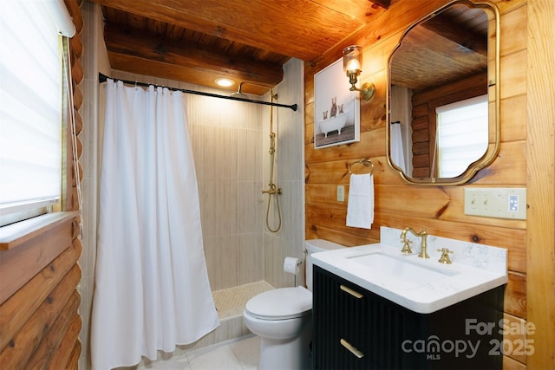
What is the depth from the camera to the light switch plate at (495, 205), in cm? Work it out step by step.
Edges: (463, 203), (526, 203)
Actual size across the view ≈ 25.5 cm
Apparent size = 526 − 463 = 63 px
Focal length ≈ 260 px
Depth = focal length × actual size ÷ apparent size = 260 × 25.5 ÷ 63 = 105.2 cm
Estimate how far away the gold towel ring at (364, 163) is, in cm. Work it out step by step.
Edges: (348, 166), (374, 168)
Actual size across the view ≈ 16.3 cm
Apparent size = √((374 − 348)² + (168 − 166)²) = 26 px
Depth = focal length × actual size ÷ apparent size = 260 × 16.3 ÷ 26 = 163.0 cm
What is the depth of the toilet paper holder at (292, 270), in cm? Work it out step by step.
Edges: (298, 258), (293, 286)
Actual size across the view ≈ 21.7 cm
Apparent size = √((298 − 293)² + (286 − 258)²) = 28 px
Depth = focal length × actual size ÷ apparent size = 260 × 21.7 ÷ 28 = 201.5 cm
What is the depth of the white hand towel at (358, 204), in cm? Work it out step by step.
Edges: (364, 173), (359, 227)
Actual size across the view ≈ 33.3 cm
Apparent size = √((364 − 359)² + (227 − 173)²) = 54 px
Depth = focal length × actual size ÷ apparent size = 260 × 33.3 ÷ 54 = 160.3 cm
